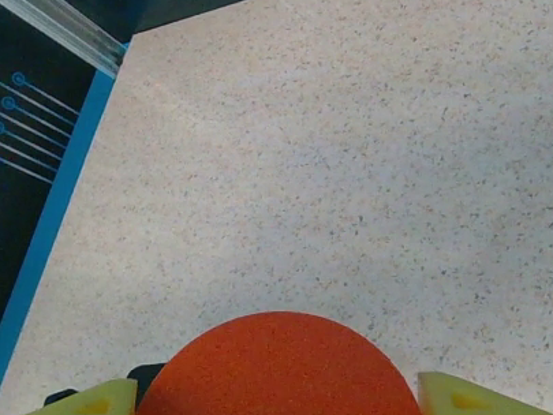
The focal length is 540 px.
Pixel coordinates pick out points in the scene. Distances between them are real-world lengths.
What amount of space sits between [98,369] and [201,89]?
0.319m

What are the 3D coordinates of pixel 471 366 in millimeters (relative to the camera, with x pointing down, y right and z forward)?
(97, 119, 325)

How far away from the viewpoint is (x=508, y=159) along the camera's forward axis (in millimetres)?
362

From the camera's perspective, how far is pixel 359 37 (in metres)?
0.489

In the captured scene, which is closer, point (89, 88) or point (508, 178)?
point (508, 178)

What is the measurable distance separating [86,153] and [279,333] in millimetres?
687

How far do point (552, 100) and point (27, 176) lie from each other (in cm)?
64.1

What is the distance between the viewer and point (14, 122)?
71.1 centimetres

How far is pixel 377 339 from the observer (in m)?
0.368

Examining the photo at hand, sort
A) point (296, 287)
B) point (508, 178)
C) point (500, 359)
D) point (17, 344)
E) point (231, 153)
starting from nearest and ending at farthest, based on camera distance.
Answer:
1. point (500, 359)
2. point (508, 178)
3. point (296, 287)
4. point (231, 153)
5. point (17, 344)

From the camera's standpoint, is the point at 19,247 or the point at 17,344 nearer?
the point at 17,344

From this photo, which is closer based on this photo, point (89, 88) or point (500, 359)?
point (500, 359)

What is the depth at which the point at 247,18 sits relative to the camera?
0.606 metres

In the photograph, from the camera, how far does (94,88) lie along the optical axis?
31.08 inches

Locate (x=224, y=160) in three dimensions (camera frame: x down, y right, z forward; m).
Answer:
(-0.047, -0.052, 0.537)

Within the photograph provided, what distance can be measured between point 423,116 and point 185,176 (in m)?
0.261

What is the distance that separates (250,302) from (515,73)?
0.881 feet

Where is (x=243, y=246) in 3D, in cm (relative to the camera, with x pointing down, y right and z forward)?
(3.5, -2.9, 47.7)

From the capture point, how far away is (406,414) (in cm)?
8.3

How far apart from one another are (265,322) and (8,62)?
28.98 inches

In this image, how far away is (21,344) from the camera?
629 mm

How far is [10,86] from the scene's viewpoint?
706 millimetres

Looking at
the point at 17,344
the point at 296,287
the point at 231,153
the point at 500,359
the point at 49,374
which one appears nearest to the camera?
the point at 500,359
